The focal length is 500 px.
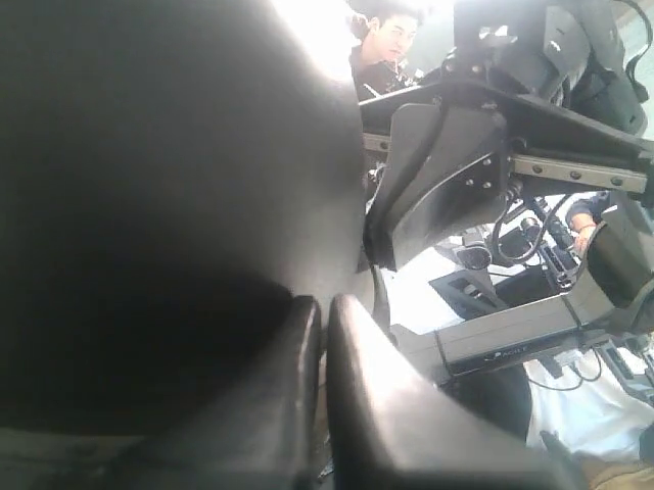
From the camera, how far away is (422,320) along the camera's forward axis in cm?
121.4

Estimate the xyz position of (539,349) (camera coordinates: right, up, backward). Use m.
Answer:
(0.213, -0.127, -0.502)

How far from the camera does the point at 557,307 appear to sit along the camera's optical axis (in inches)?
19.61

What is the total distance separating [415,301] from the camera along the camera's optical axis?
1.251 m

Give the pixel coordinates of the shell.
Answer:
(154, 204)

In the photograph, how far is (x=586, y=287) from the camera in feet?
1.598

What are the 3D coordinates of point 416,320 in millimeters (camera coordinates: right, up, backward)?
(222, -236, -1210)

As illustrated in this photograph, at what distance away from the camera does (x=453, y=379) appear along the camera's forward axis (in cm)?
52.9

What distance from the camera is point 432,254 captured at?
131.5 centimetres

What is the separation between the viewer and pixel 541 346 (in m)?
0.499

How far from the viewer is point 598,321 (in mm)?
475

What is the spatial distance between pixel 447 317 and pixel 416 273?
13.5 cm
